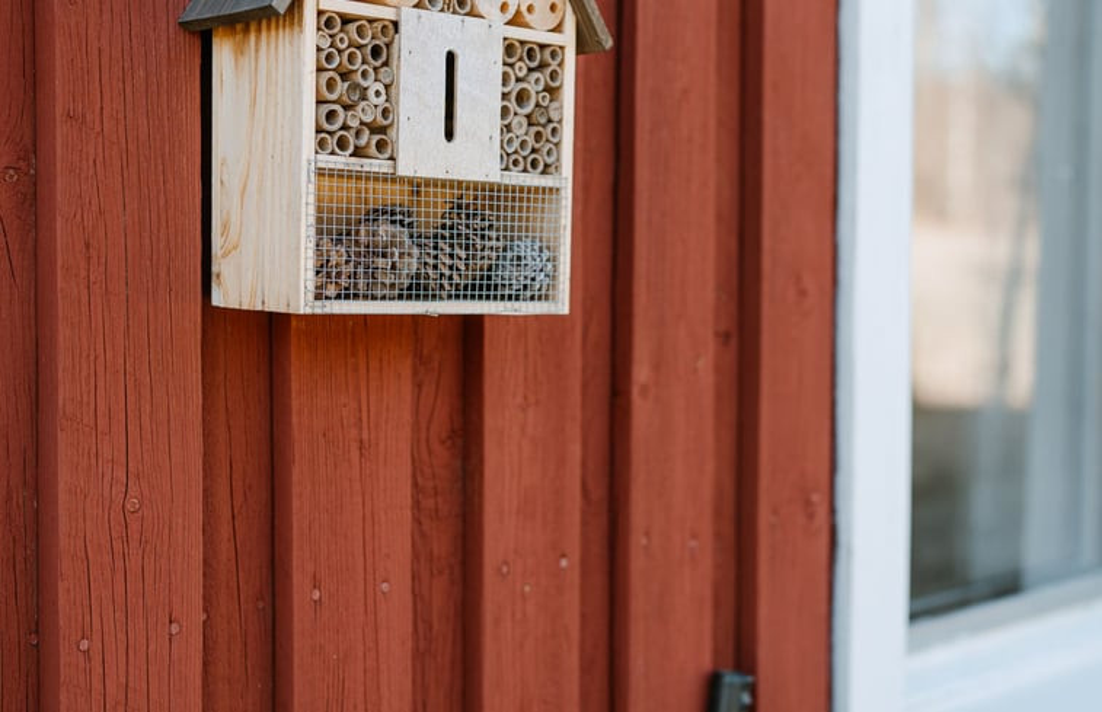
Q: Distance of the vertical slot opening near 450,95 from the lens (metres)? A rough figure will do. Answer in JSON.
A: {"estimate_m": 1.4}
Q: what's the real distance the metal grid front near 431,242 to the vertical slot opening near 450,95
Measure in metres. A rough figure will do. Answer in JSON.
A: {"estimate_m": 0.1}
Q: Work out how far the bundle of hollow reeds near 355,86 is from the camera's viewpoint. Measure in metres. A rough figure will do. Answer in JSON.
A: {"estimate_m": 1.4}
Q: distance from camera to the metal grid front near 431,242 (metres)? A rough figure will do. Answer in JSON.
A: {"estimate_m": 1.4}
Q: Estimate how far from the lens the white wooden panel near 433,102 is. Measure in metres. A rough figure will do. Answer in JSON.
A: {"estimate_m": 1.4}
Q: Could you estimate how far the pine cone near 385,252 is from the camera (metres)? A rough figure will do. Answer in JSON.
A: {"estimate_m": 1.4}
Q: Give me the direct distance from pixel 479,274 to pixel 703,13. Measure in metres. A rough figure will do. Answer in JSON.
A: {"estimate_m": 0.4}
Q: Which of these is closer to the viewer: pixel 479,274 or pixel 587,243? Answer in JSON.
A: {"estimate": "pixel 479,274"}
